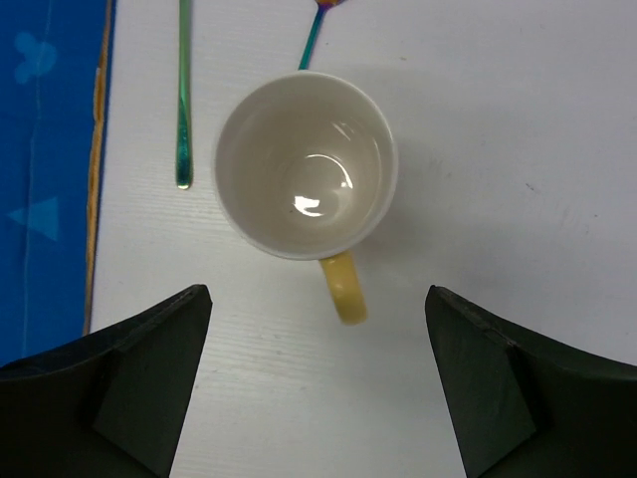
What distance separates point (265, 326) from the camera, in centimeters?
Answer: That's 26.9cm.
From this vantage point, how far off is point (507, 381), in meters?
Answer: Roughly 0.083m from the viewpoint.
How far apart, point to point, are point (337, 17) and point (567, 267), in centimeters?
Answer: 22.7cm
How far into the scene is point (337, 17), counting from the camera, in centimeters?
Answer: 26.1cm from the camera.
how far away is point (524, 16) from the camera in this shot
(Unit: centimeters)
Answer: Its depth is about 25.5cm.
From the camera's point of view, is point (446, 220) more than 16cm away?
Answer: Yes.
